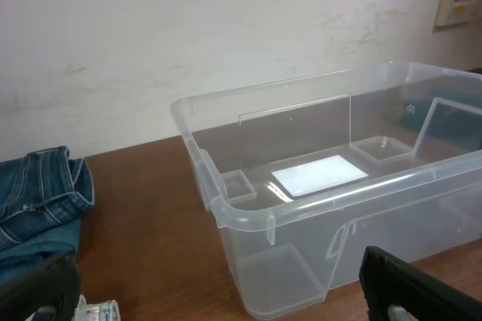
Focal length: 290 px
Along the approach axis only, how far from the fingertips to the container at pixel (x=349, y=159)?
1) 35.3 centimetres
2) 16.4 centimetres
Answer:
1
The container, left or right of the fingertips, and how much?
1) left: 20.7 centimetres
2) right: 20.7 centimetres
Answer:
2
